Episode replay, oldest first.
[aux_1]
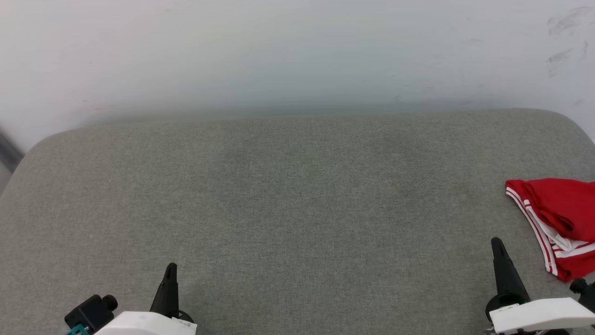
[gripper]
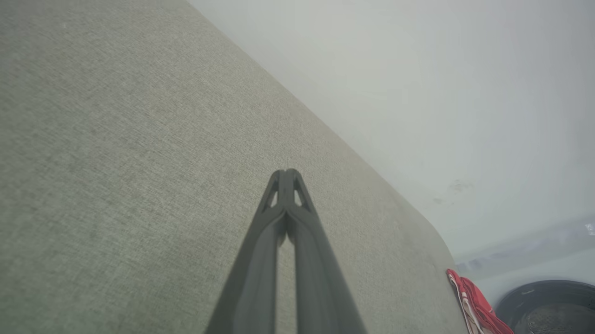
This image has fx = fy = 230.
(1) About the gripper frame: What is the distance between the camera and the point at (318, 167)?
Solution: 0.332 m
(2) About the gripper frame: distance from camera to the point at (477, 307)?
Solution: 0.436 m
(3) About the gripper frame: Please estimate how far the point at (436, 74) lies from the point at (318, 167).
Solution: 0.470 m
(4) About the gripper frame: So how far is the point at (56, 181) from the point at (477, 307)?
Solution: 0.660 m
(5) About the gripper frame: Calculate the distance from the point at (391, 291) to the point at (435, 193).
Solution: 0.668 m
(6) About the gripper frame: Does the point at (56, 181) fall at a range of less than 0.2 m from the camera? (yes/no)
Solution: yes
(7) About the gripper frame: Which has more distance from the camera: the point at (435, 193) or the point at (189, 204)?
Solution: the point at (435, 193)
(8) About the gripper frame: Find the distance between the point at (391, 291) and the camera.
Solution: 0.298 m
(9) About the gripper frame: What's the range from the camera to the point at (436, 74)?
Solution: 0.576 m
